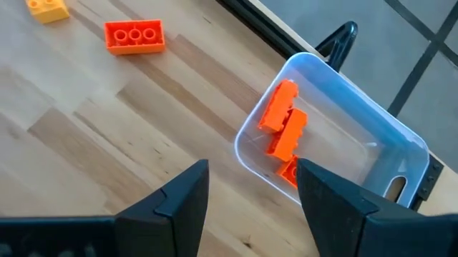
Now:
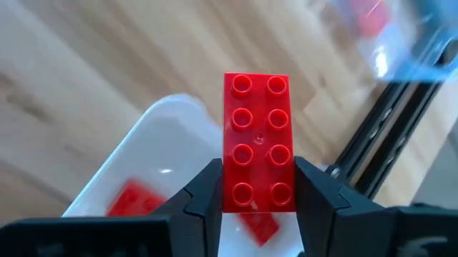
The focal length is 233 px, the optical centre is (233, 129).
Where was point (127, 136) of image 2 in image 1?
out of view
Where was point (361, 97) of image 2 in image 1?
[303, 247]
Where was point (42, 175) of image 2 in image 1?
out of view
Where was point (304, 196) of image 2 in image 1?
on the gripper
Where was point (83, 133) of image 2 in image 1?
out of view
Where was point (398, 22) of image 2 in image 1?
[343, 152]
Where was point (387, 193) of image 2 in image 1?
out of view
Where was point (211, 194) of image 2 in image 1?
on the gripper
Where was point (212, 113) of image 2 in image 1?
out of view
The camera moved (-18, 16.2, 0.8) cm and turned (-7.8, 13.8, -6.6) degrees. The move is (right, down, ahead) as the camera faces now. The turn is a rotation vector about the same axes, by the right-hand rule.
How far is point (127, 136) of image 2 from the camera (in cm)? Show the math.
In image 1: out of view, so can't triangulate
Depth by eye ≈ 19.8 cm
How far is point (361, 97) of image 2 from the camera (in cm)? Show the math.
In image 1: (303, 247)
Lens distortion: small
With the camera's turn undone = (303, 247) rotated by (7.8, -13.8, 6.6) degrees = (232, 210)
Parallax in x = 232 - 361 = -129 px
Pixels from centre = 232 - 233 = -1 px
Depth = (focal length · move right - pixels from centre · move ahead) / parallax = (233 · (-18) - (-1) · 0.8) / (-129) = (-4194 - (-0.8)) / (-129) = -4193.2 / (-129) = 32.5 cm
